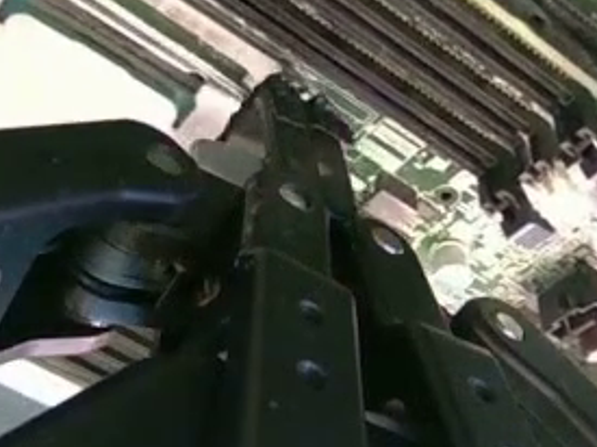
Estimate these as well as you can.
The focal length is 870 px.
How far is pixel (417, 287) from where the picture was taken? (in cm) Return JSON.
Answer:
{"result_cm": 11.7}
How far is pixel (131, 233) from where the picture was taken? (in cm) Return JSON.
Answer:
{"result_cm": 10.4}
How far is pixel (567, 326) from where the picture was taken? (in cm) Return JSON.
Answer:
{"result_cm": 20.3}
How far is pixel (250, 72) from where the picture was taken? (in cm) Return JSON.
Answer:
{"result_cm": 17.1}
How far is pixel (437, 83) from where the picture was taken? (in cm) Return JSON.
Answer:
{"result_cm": 16.5}
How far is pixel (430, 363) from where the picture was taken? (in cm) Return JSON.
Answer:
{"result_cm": 9.6}
